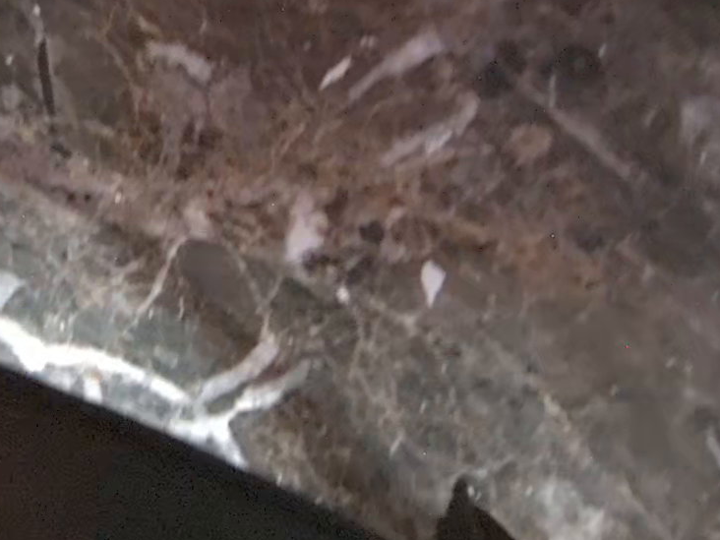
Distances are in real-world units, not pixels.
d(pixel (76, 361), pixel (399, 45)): 0.10 meters.
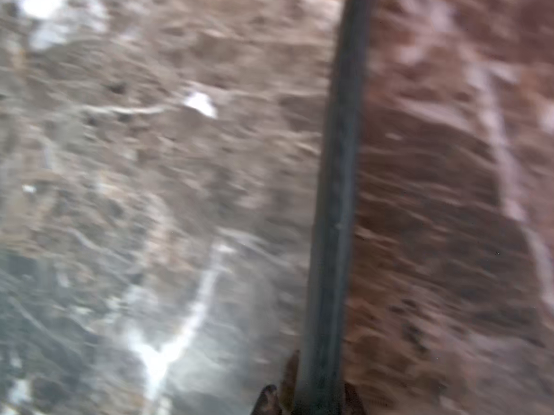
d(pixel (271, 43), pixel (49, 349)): 0.13 meters.
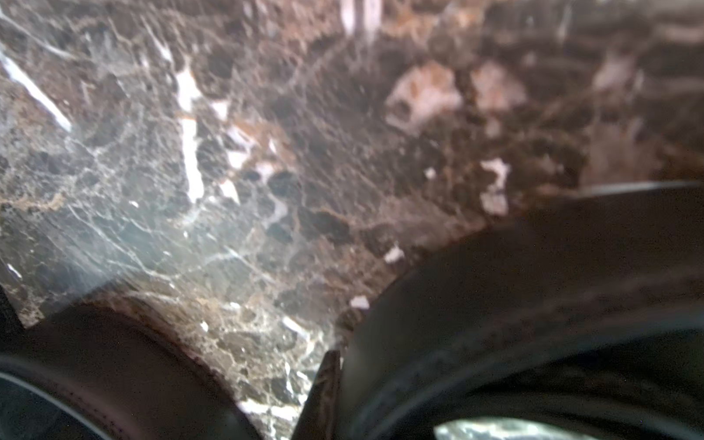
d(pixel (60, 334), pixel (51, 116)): 0.08 meters.
